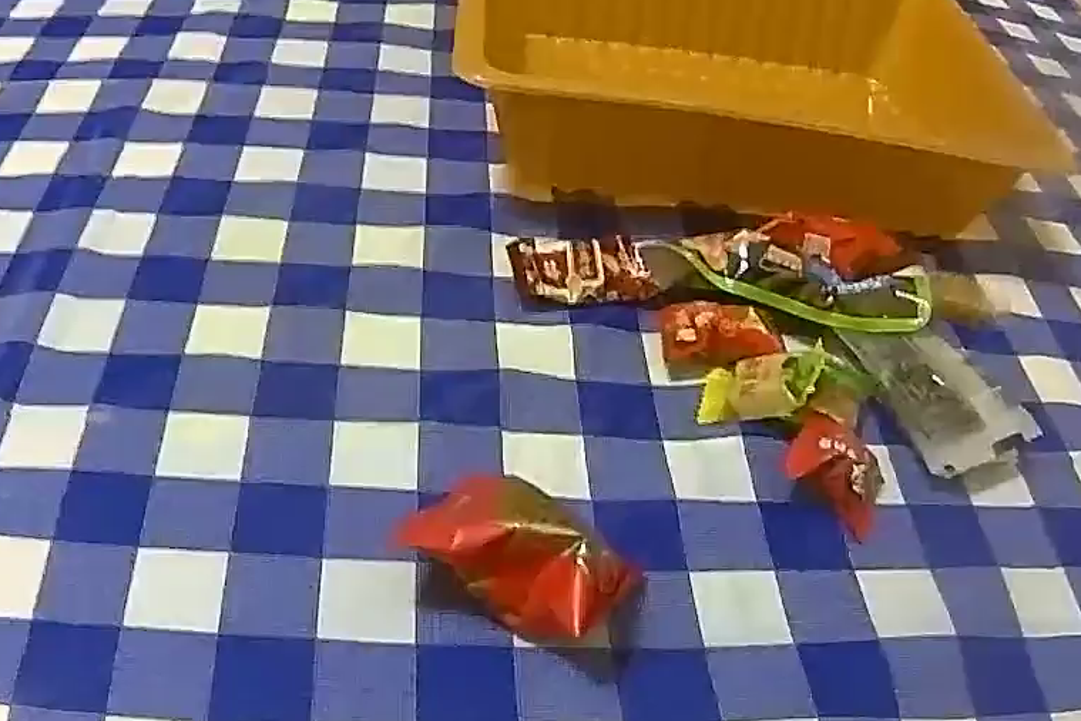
Who's farther from the camera here, the orange plastic tray or the dark red packet located at (x=513, y=543)? Answer in a sentence. Answer: Out of the orange plastic tray and the dark red packet located at (x=513, y=543), the one further from the camera is the orange plastic tray.
If I drew a straight line from the orange plastic tray located at (x=631, y=93) to the dark red packet located at (x=513, y=543), how long would it be? I need it in mm. No need to be exact. Answer in a sentence. Answer: The distance of the orange plastic tray located at (x=631, y=93) from the dark red packet located at (x=513, y=543) is about 201 millimeters.
will need to grip the dark red packet located at (x=513, y=543), how wide is it
I need it in mm. No need to be exact. Answer in a sentence. Answer: The real-world width of the dark red packet located at (x=513, y=543) is close to 34 millimeters.
I'm curious how long the dark red packet located at (x=513, y=543) is. I need it in mm. No need to be exact. Answer in a sentence. Answer: The overall length of the dark red packet located at (x=513, y=543) works out to 56 millimeters.
